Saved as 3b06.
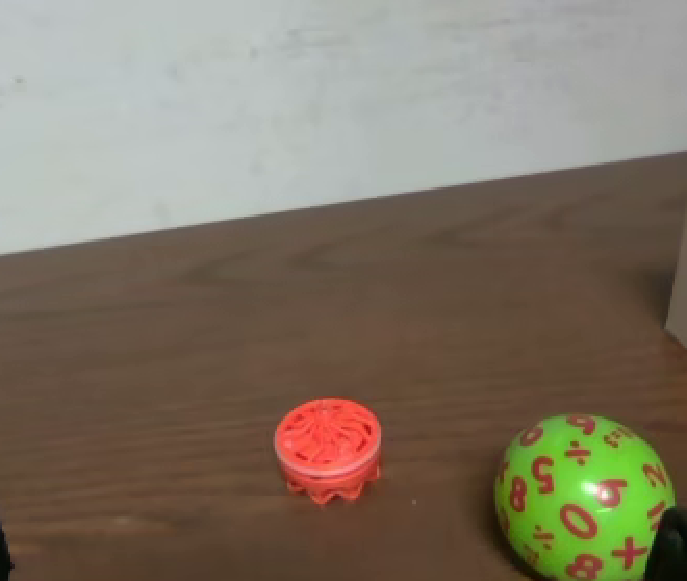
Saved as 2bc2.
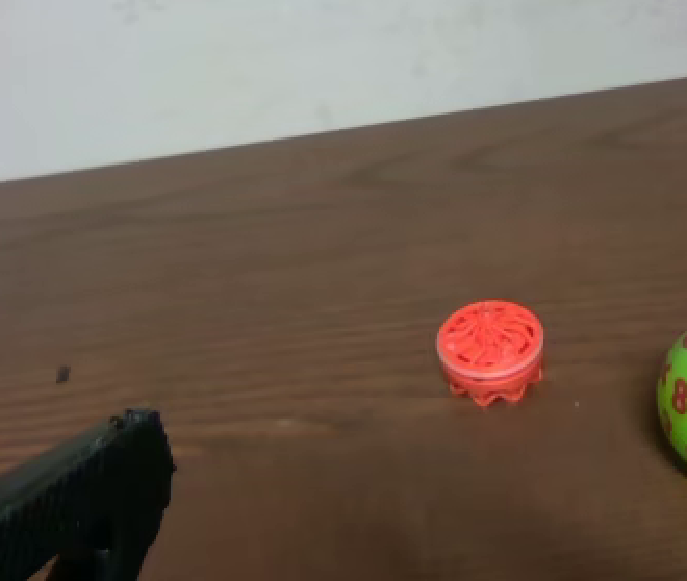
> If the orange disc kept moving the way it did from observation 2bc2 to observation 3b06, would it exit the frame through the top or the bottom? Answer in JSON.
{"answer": "the bottom"}
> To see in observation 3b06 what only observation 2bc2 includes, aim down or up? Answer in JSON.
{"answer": "down"}
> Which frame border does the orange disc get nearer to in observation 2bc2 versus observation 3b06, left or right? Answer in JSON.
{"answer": "right"}
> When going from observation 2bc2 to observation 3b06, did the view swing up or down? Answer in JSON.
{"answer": "up"}
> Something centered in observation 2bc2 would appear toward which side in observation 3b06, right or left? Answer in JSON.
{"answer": "left"}
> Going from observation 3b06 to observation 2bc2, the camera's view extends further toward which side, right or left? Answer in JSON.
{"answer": "left"}
